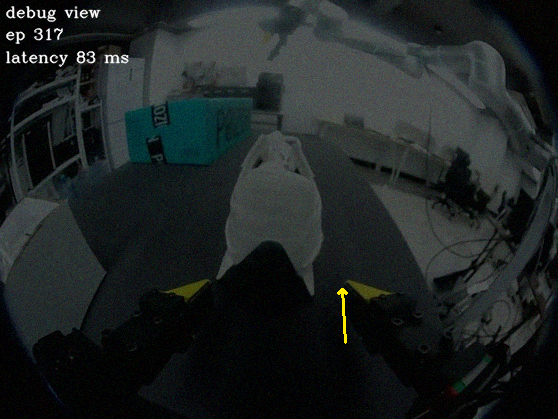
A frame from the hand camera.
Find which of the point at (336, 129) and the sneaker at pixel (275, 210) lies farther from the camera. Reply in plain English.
The point at (336, 129) sits farther back.
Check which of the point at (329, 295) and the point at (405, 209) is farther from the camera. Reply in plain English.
That's the point at (405, 209).
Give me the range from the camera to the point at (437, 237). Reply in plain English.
It's roughly 158.2 centimetres from the lens.
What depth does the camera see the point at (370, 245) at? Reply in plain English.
23.7 centimetres.
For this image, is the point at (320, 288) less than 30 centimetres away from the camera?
yep
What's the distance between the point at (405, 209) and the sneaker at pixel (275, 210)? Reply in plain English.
Around 252.9 centimetres, point to point.
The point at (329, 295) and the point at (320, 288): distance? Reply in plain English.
Roughly 1.2 centimetres in a straight line.
